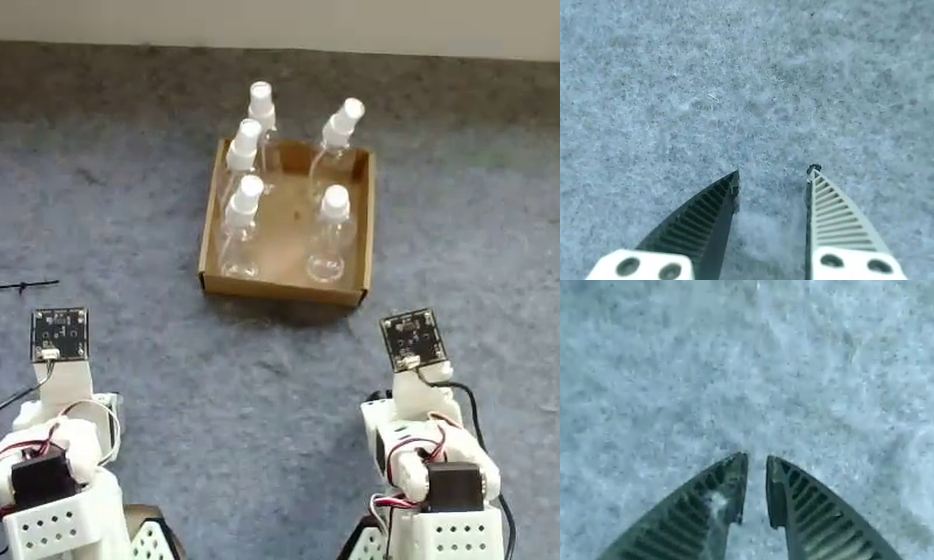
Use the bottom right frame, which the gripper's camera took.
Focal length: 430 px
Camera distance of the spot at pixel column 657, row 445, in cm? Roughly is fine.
14 cm
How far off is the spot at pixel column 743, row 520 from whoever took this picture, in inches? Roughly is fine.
5 in
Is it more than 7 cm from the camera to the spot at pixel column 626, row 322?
yes
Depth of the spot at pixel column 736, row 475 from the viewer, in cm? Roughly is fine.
11 cm
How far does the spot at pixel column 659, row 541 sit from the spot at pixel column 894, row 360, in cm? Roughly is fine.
9 cm
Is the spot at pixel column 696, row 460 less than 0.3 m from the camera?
yes
